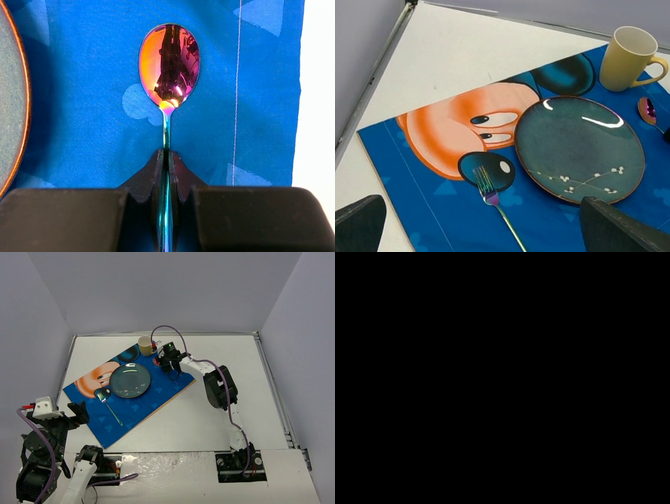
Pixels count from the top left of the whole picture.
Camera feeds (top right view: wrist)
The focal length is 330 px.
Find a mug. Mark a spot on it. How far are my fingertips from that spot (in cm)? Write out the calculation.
Where the fingertips would meet: pixel (482, 201), depth ≈ 14.9 cm
Mug: pixel (633, 59), depth ≈ 56.7 cm
Ahead = object depth - fingertip depth = 56.7 - 14.9 = 41.8 cm
Right of the fingertips ≈ 24.7 cm
Down from the fingertips ≈ -19.8 cm
Total distance = √(ahead² + right² + down²) = √(41.8² + 24.7² + (-19.8)²) = 52.4 cm
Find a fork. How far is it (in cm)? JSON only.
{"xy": [515, 233], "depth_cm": 45.9}
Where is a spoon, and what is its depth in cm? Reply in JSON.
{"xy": [648, 108], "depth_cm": 61.0}
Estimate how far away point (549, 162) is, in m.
0.522
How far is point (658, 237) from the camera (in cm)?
9.3
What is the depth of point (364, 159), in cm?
49.7
